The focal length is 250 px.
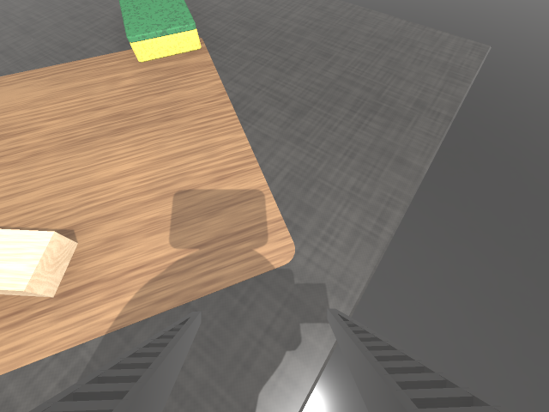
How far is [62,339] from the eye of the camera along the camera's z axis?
0.495 ft

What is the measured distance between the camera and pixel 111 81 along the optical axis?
0.883 feet

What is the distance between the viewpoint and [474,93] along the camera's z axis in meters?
1.265

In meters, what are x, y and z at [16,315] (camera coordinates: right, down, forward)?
(-0.162, 0.069, 0.157)

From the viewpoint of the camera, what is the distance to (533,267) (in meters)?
0.840

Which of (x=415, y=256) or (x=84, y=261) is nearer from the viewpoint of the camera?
(x=84, y=261)

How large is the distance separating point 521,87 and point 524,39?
0.483 metres

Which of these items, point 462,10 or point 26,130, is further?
point 462,10

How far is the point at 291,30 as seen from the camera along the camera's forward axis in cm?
31.7

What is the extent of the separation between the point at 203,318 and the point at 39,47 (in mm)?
384

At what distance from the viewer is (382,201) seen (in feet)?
0.644

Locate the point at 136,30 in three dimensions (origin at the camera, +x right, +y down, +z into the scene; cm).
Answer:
(-14.6, -18.6, 26.6)

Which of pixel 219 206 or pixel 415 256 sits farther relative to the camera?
pixel 415 256

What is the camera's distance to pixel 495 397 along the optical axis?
67.2 cm

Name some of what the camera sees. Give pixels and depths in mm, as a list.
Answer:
- block (33,262): 151 mm
- sponge (159,28): 267 mm

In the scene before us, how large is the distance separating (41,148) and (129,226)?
0.125m

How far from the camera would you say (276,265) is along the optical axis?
0.171 meters

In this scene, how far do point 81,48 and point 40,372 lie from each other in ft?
1.115
